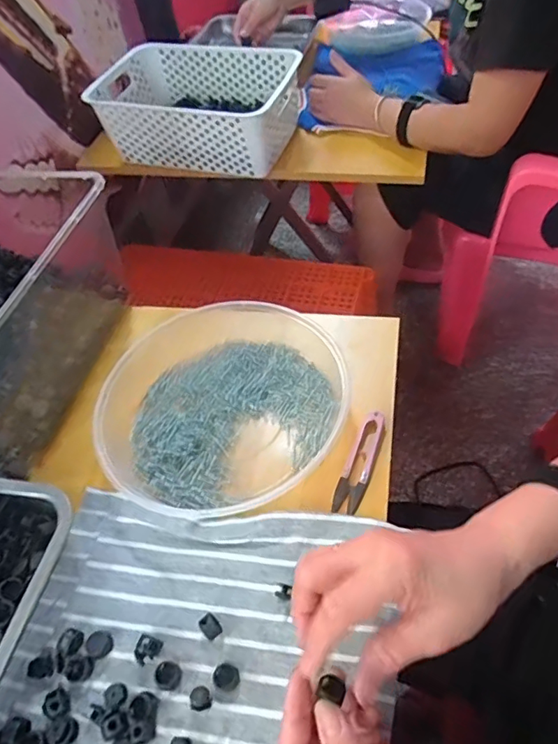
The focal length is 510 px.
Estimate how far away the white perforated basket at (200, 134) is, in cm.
83.2
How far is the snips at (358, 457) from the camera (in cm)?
44.2
